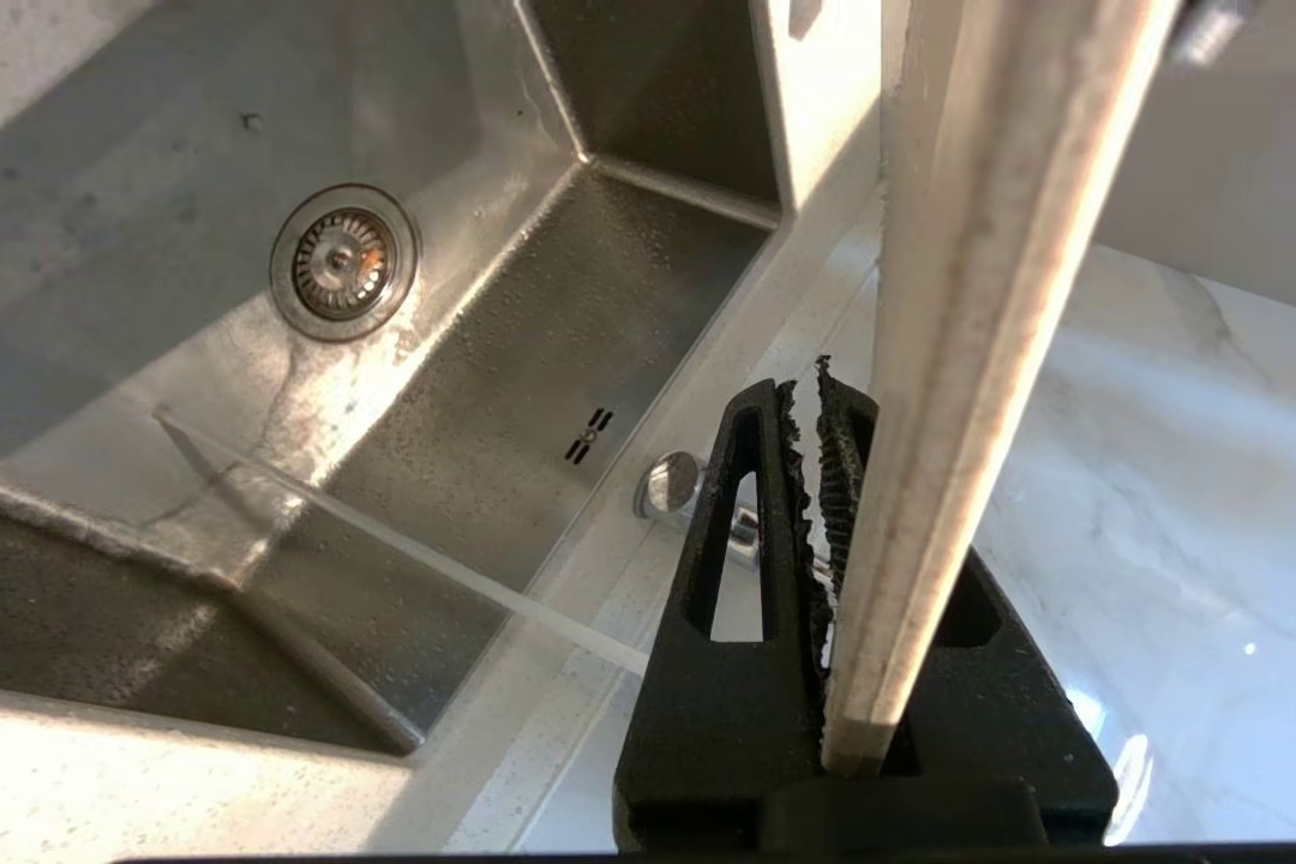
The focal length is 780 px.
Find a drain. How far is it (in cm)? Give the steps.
Pixel: (345, 247)
Endpoints: (344, 186), (344, 340)
Size in pixels = 340 - 186 = 154 px
Actual size ~ 11.1 cm
Depth = focal length * actual size / size in pixels = 780 * 11.1 / 154 = 56.2 cm
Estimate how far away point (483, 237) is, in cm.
65.0
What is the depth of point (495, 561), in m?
0.564
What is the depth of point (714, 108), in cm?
59.1
